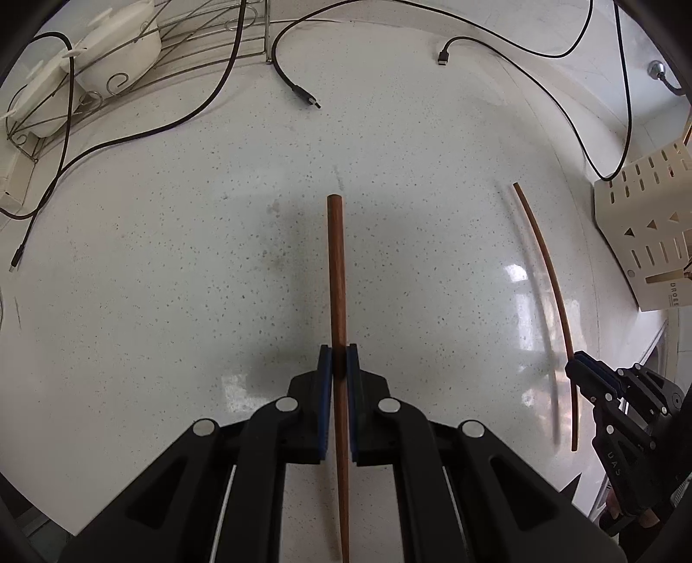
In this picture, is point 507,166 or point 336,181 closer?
point 336,181

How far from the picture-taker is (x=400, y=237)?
0.502 ft

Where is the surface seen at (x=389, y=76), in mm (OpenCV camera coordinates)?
(41, -185, 172)

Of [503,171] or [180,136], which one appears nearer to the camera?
[180,136]

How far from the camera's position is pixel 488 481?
0.046m

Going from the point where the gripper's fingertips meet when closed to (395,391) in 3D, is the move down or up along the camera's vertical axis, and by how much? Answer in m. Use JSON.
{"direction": "down", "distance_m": 0.023}

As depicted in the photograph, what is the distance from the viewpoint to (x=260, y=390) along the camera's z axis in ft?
0.434

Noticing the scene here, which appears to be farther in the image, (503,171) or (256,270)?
(503,171)

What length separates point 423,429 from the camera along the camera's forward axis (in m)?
0.067

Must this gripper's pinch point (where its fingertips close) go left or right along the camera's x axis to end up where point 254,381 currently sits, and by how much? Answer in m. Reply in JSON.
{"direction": "left", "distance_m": 0.047}

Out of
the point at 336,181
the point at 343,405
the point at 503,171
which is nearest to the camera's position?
the point at 343,405

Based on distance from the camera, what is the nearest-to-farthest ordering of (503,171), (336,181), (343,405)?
(343,405) → (336,181) → (503,171)

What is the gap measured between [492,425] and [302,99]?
27.1 cm

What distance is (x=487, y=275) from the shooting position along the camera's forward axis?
6.27 inches

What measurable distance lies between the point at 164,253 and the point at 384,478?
0.192m

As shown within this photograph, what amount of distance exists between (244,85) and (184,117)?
0.175ft

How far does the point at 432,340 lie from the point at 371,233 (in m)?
0.072

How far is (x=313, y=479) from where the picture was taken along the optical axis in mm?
129

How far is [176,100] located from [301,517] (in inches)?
12.69

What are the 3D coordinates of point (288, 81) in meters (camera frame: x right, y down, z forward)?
(-0.041, -0.159, 0.153)

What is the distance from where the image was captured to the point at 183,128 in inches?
5.59

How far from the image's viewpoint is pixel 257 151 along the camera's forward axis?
14.7 cm

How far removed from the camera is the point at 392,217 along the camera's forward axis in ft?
0.505

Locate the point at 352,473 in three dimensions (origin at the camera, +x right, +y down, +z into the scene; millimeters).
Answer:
(6, 110, 133)

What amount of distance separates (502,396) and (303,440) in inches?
6.03

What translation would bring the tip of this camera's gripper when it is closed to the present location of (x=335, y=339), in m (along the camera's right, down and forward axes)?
(-0.003, -0.011, -0.005)

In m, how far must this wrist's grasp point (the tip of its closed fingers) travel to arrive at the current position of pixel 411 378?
0.045
